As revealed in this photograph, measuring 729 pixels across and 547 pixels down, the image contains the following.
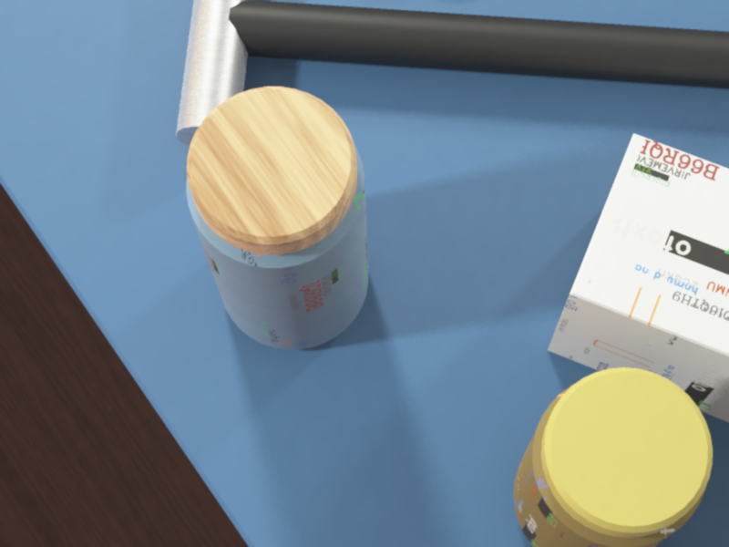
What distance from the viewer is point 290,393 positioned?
0.613 meters

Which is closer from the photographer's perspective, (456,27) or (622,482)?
(622,482)

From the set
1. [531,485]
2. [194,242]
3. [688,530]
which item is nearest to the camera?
[531,485]

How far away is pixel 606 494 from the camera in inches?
19.37

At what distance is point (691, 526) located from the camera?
1.948ft

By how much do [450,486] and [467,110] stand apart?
6.67 inches

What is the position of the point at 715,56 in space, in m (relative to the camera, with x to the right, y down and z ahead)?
(0.153, -0.094, 0.632)

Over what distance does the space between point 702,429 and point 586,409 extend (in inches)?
1.57

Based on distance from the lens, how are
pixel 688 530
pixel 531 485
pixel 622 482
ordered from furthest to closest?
pixel 688 530
pixel 531 485
pixel 622 482

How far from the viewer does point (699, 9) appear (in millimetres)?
667

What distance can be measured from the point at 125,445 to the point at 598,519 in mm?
840

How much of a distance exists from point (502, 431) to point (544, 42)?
170mm

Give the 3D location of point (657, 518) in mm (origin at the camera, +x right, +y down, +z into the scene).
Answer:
(98, 82, 489)

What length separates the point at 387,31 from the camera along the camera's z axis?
63.8 centimetres

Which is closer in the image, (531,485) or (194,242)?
(531,485)

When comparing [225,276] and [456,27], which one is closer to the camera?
[225,276]

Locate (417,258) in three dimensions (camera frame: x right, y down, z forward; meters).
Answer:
(0.023, -0.007, 0.631)

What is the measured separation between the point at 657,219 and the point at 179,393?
212mm

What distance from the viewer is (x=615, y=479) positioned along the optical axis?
49.3 cm

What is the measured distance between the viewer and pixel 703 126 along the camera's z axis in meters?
0.649

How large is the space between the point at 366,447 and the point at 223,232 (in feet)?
0.487

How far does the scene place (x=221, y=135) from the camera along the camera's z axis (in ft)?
1.652

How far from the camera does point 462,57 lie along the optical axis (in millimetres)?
640
